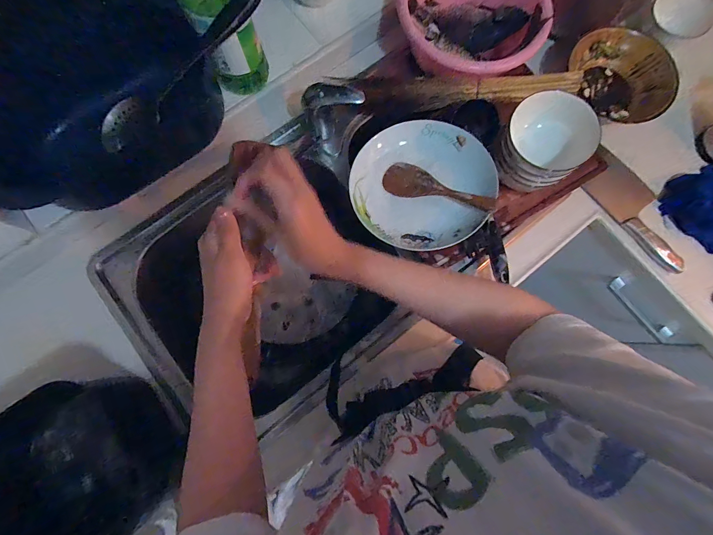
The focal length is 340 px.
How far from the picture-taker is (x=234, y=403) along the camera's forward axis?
33.8 centimetres

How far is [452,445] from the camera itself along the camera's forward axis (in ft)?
0.84

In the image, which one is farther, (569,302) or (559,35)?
(569,302)

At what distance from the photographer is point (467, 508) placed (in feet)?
0.66

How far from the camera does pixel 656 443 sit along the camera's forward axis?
18.3 cm

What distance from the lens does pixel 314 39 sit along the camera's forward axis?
666 mm

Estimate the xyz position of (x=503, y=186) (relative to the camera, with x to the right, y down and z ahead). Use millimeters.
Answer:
(257, -141, 592)

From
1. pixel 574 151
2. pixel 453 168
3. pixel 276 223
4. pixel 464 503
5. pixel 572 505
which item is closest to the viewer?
pixel 572 505

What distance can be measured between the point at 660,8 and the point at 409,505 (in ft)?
3.37

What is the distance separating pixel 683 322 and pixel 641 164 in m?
0.30

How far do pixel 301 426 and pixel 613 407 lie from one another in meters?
0.46

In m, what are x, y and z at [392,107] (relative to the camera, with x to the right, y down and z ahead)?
(0.069, -0.304, 0.645)

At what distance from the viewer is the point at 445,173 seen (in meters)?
0.60

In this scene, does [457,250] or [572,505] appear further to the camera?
[457,250]

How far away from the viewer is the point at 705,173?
61.8cm

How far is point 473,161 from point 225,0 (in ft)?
1.41

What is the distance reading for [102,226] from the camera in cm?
61.7

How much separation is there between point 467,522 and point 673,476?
105mm

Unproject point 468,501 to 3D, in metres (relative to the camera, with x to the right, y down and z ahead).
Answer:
(0.068, 0.142, 0.206)

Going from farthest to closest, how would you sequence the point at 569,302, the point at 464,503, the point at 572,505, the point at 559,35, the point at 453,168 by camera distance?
the point at 569,302 > the point at 559,35 > the point at 453,168 > the point at 464,503 > the point at 572,505

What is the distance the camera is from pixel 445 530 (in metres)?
0.20

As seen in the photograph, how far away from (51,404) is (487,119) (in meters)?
0.82

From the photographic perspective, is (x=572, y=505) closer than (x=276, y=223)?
Yes
